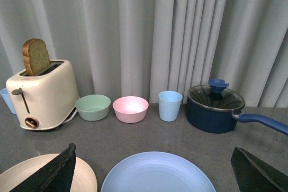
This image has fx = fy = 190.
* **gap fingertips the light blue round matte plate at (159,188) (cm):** 33.3
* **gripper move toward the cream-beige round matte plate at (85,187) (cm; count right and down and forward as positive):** (-11.4, 26.1, 18.0)
